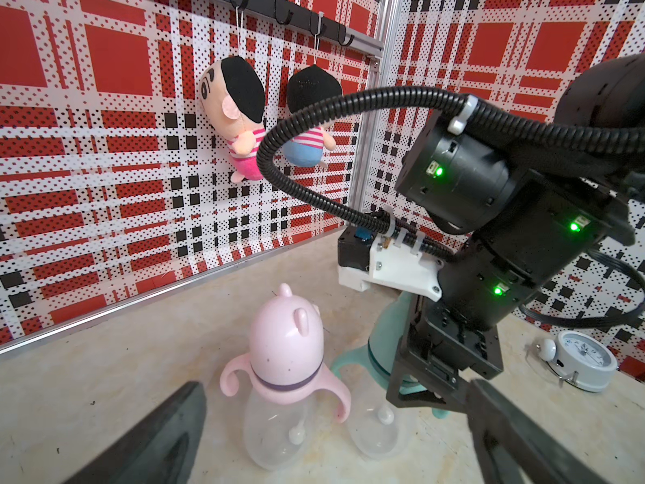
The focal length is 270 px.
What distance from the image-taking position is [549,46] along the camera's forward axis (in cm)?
49.9

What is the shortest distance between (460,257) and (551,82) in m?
0.548

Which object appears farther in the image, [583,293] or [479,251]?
[583,293]

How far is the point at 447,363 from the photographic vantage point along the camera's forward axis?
0.190 meters

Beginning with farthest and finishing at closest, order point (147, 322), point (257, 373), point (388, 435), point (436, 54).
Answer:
point (436, 54) > point (147, 322) > point (388, 435) > point (257, 373)

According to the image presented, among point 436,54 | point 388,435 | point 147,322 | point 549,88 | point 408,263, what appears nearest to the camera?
point 408,263

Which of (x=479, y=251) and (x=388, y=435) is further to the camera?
(x=388, y=435)

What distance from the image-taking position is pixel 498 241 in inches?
6.71

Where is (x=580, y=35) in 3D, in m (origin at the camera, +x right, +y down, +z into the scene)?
(0.463, -0.346, 0.468)

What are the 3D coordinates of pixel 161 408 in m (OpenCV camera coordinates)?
(-0.046, 0.045, 0.082)

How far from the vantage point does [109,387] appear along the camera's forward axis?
0.354 m

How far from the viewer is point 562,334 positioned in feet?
1.492

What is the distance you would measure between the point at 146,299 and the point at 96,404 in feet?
0.648

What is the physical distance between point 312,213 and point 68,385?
0.576 metres

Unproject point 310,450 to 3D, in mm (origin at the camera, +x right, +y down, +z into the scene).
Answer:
(-13, 222, 313)

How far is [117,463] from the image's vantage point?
0.211 ft

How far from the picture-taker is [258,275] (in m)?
0.588

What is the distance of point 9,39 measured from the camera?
1.018 feet

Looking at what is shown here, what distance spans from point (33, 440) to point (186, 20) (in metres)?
0.521

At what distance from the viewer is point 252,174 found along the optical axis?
1.549 feet

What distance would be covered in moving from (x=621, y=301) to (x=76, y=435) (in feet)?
2.815

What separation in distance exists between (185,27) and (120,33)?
8.6 cm

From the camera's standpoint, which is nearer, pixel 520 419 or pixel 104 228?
pixel 520 419
